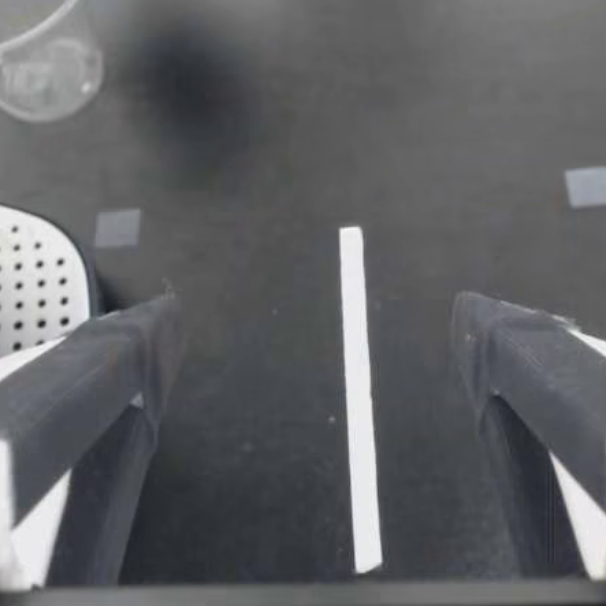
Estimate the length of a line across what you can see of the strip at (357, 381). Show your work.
Actual size: about 14.1 cm
Edges: (348, 227), (369, 570)
Apparent size = sqrt((369 - 348)^2 + (570 - 227)^2) = 344 px
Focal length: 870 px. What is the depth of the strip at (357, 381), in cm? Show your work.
Distance from the camera = focal length * actual size / apparent size = 870 * 14.1 / 344 = 35.7 cm
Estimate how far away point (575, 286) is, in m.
0.35
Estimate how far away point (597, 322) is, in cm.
34.6
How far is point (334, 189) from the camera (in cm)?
38.7
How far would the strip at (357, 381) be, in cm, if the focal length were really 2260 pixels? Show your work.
Distance from the camera = focal length * actual size / apparent size = 2260 * 14.1 / 344 = 92.6 cm
